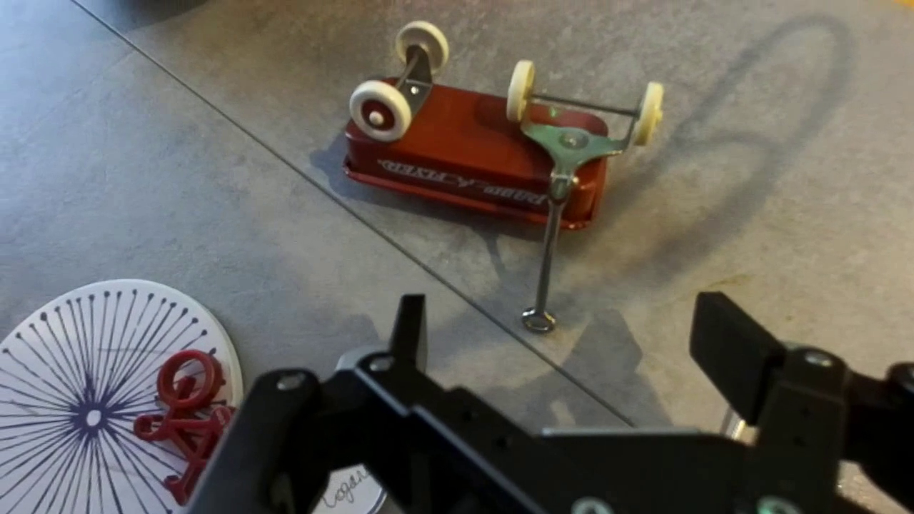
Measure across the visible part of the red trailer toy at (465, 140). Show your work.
Actual span ~ 9.3 cm
Endpoints: (358, 85), (597, 208)
Span in pixels = sqrt((597 - 358)**2 + (208 - 85)**2) = 269 px
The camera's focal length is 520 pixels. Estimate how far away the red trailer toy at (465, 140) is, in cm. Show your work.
Depth = focal length * actual span / span in pixels = 520 * 9.3 / 269 = 18.0 cm
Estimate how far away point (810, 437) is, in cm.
8.7
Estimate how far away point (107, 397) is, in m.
0.187
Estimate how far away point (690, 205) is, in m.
0.204
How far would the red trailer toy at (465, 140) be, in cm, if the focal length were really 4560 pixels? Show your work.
Depth = focal length * actual span / span in pixels = 4560 * 9.3 / 269 = 157.7 cm
